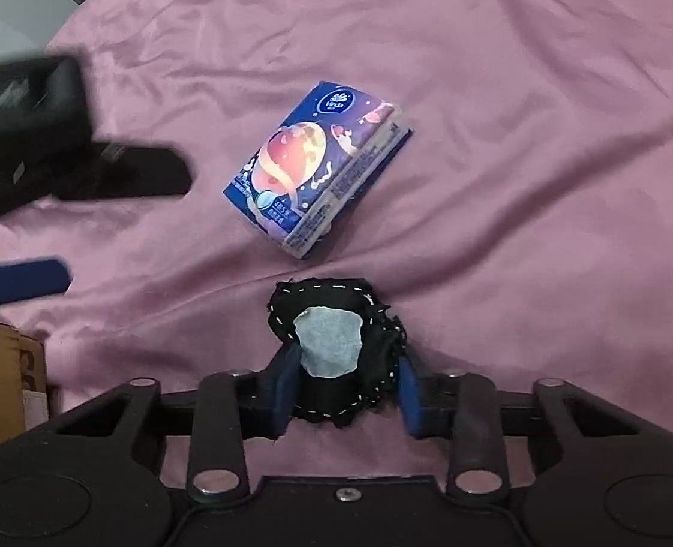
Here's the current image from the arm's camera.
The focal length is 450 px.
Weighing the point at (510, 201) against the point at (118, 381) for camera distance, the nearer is the point at (510, 201).
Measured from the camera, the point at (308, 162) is 6.7 inches away.
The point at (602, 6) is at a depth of 6.1 inches.
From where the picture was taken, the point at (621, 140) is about 5.5 inches away.
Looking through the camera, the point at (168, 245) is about 9.2 inches away.
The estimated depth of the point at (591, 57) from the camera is 5.9 inches.
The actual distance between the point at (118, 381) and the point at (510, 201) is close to 8.2 inches.
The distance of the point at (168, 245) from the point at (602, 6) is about 10.0 inches.
